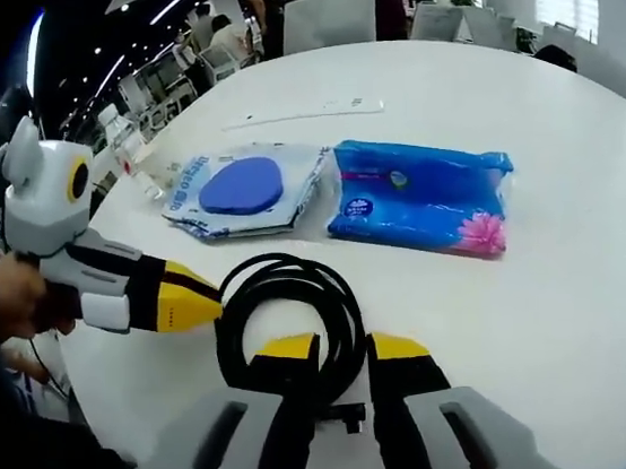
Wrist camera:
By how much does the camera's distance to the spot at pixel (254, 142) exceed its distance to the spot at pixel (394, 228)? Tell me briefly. Roughly 16.2 centimetres farther from the camera.
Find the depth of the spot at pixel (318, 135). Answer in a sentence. It's 28.6 centimetres away.
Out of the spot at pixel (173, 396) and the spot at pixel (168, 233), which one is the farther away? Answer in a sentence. That would be the spot at pixel (168, 233).
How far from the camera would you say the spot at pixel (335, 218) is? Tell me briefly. Around 19.2 centimetres.
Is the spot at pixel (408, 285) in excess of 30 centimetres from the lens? nope
